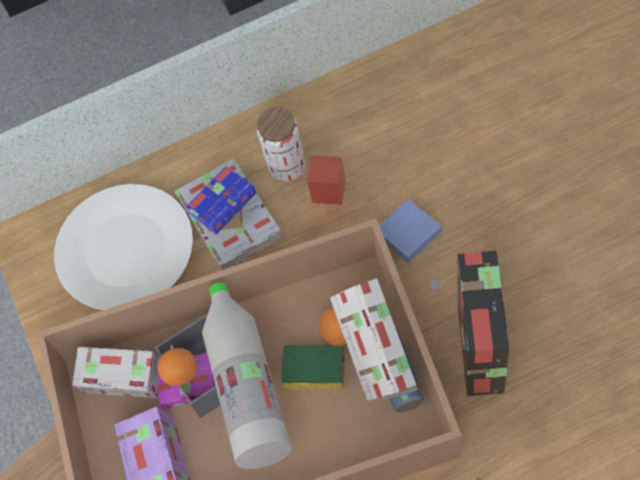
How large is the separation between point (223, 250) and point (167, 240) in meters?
0.118

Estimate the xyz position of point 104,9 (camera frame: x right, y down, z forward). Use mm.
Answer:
(-631, -675, 3223)

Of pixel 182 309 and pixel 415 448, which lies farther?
pixel 182 309

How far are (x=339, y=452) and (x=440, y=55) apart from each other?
2.650 ft

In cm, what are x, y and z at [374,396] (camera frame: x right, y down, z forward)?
(8.7, 25.1, 176.3)

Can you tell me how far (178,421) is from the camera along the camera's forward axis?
6.105ft

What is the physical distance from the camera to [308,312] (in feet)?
6.311

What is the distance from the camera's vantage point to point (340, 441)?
1.814m

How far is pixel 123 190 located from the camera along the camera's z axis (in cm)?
205.9

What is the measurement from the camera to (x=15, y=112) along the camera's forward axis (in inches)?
121.73

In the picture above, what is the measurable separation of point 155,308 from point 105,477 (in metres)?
0.292

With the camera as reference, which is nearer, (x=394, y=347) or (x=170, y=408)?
(x=394, y=347)

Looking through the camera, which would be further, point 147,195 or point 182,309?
point 147,195

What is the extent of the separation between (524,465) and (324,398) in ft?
1.131

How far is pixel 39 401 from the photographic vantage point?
8.831 ft

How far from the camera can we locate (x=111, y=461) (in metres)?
1.842

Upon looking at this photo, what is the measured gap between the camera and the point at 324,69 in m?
2.138

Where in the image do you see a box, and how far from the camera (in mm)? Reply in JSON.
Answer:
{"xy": [116, 372], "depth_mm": 1808}
